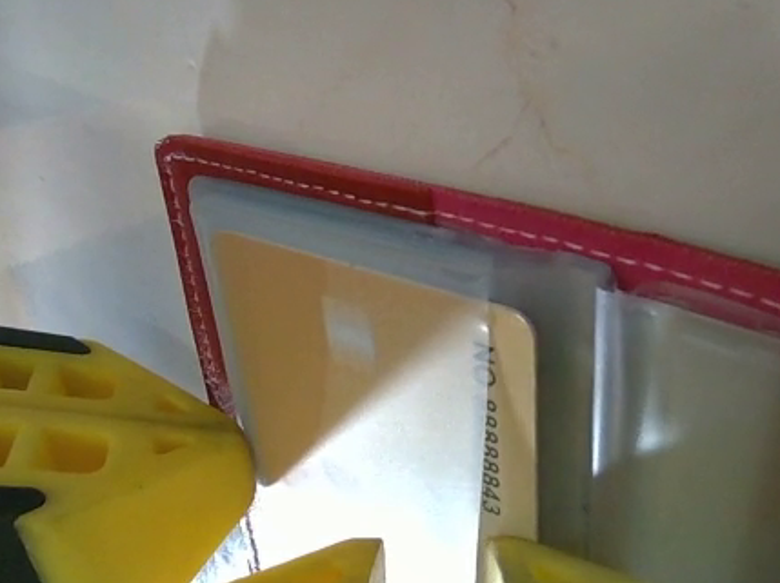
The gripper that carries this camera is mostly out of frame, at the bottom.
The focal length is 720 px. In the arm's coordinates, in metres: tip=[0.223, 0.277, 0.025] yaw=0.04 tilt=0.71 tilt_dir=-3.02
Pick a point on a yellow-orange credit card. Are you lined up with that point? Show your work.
Yellow-orange credit card: at (379, 373)
Going straight down, the gripper lands at: (467, 547)
Gap right in the picture ≈ -0.015 m
Gap up in the picture ≈ 0.023 m
Picture right, in the arm's axes = (cos(yaw), sin(yaw)) = (cos(0.04), sin(0.04)) = (0.999, 0.040)
Picture up, in the arm's axes = (-sin(yaw), cos(yaw)) = (-0.040, 0.999)
Move = gap right × picture right + gap up × picture up = -0.015 × (0.999, 0.040) + 0.023 × (-0.040, 0.999) = (-0.016, 0.022) m
New position = tip + move = (0.223, 0.277) + (-0.016, 0.022) = (0.207, 0.299) m
Length of the move = √((-0.016)² + 0.022²) = 0.027 m
Lined up (within 0.02 m)? 0.027 ≥ 0.02, so no
